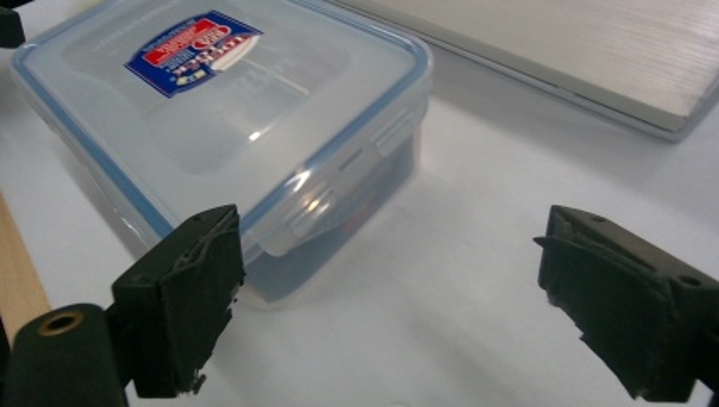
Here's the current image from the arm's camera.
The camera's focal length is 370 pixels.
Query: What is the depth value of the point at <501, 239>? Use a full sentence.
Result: In this image, the depth of the point at <501, 239> is roughly 168 millimeters.
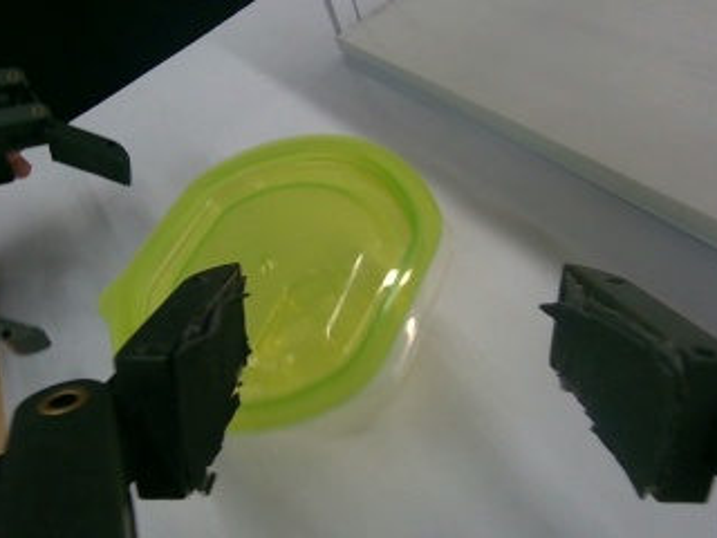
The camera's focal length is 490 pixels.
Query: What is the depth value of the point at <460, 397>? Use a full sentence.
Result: In this image, the depth of the point at <460, 397> is roughly 171 millimeters.
